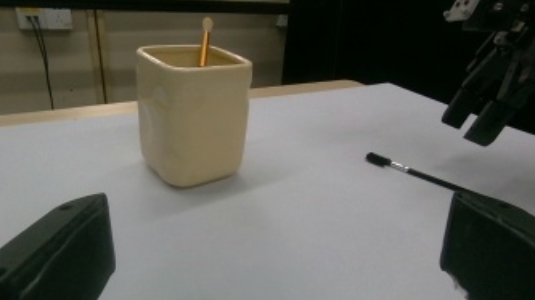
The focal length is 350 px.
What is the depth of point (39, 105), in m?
1.35
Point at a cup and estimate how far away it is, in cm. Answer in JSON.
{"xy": [193, 98], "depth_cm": 27.0}
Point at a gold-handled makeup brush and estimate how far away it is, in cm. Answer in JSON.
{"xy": [208, 23], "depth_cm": 33.1}
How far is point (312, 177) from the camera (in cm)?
36.1
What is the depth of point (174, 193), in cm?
31.4
